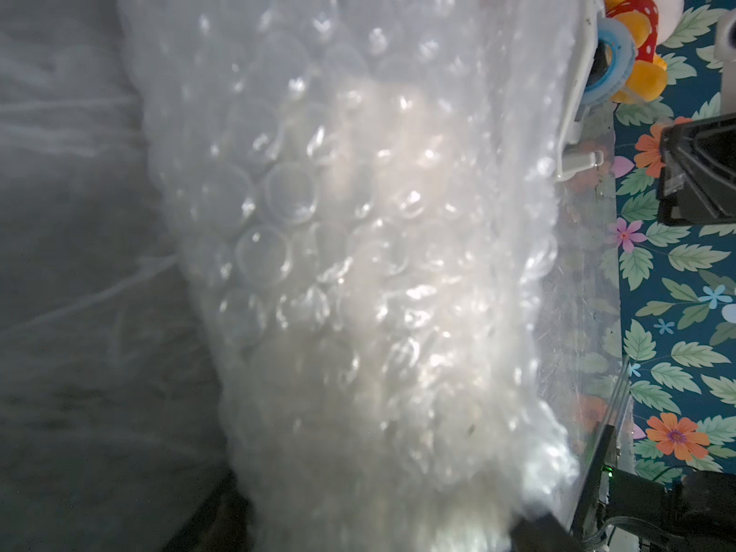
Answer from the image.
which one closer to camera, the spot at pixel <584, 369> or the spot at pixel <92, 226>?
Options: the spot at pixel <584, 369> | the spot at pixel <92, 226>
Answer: the spot at pixel <92, 226>
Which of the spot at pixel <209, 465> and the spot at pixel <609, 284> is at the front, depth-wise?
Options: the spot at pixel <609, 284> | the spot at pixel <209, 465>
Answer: the spot at pixel <209, 465>
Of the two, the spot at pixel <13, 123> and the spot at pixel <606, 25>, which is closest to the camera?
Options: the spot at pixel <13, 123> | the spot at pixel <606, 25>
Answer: the spot at pixel <13, 123>
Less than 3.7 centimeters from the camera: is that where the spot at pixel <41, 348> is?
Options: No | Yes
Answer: No
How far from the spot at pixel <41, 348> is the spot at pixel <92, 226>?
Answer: 2.5 centimeters.
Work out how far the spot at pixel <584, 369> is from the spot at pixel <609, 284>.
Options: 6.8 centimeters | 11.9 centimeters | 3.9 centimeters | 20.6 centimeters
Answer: 20.6 centimeters
